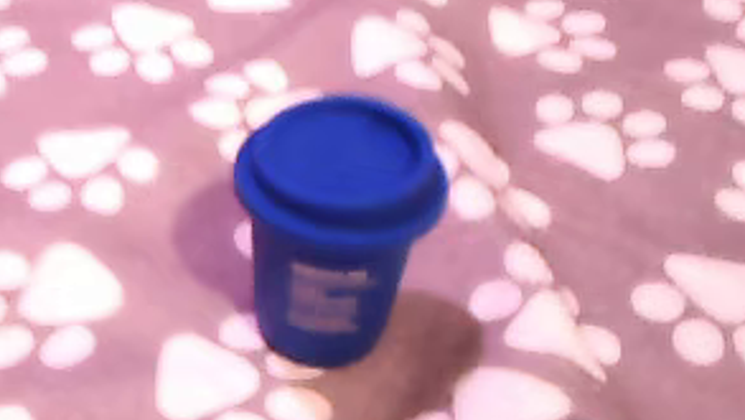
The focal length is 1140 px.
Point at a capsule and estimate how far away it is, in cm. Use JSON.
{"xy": [336, 225], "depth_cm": 18.2}
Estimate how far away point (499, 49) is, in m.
0.289
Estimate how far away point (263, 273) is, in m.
0.199
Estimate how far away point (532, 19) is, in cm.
30.0
